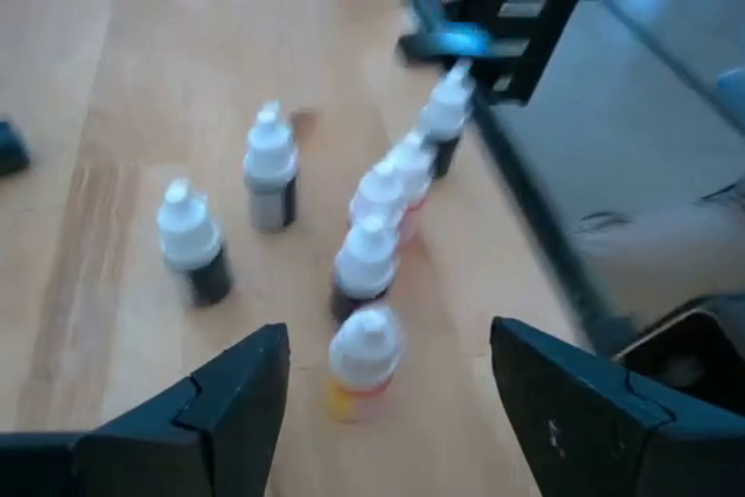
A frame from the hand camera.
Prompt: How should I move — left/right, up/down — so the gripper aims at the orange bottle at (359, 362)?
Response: left by 0.3 in, down by 0.3 in

